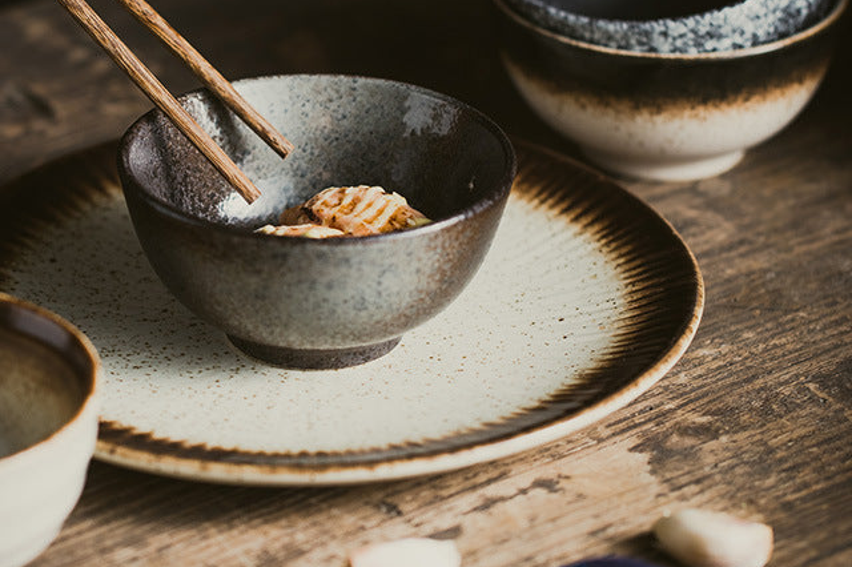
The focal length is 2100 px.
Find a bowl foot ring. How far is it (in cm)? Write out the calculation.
Position in the image: (313, 354)
Edges: (230, 342), (385, 354)
Size in the image = sqrt((385 - 230)^2 + (354 - 342)^2) = 155 px
Real size: about 4.6 cm
Depth = focal length * real size / size in the image = 2100 * 4.6 / 155 = 62.3 cm
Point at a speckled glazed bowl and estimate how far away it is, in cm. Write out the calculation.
Position in the image: (320, 272)
Edges: (139, 232), (509, 192)
Size in the image = sqrt((509 - 139)^2 + (232 - 192)^2) = 372 px
Real size: about 11.1 cm
Depth = focal length * real size / size in the image = 2100 * 11.1 / 372 = 62.7 cm
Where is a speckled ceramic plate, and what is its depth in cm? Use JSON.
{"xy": [377, 415], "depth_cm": 60.6}
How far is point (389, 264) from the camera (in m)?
0.589
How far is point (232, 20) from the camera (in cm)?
88.2
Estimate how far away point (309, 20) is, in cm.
88.1
